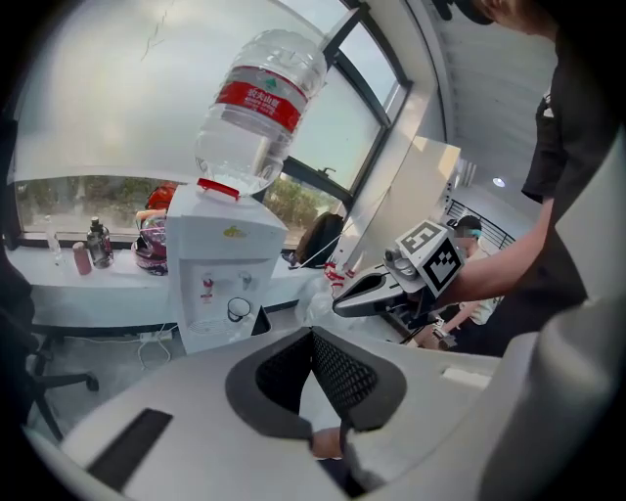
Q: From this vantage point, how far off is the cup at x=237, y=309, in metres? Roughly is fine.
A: It's roughly 0.50 m from the lens.
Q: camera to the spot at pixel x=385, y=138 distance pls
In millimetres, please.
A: About 1159 mm.
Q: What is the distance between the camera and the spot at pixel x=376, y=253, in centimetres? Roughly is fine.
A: I'd say 126 cm.
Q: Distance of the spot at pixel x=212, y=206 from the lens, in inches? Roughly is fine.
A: 12 in from the camera.
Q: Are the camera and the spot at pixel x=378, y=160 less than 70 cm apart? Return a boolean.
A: False
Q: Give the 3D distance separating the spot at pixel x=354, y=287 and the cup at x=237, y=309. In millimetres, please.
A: 462 mm
